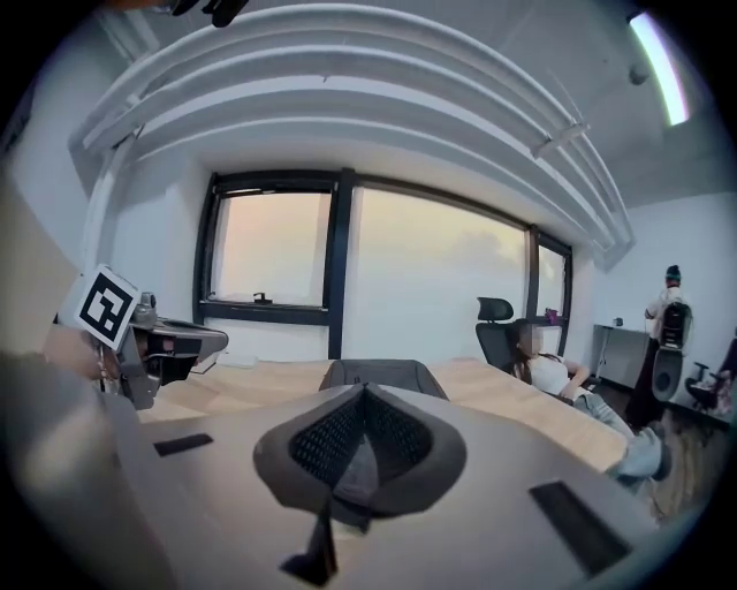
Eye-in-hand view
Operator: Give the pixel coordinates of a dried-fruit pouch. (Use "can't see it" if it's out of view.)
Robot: can't see it
Operator: Where in the image can you see an office chair? (Use "can't see it" if it's out of view.)
Robot: (x=495, y=318)
Operator: Any pale wooden worktop in view?
Robot: Yes
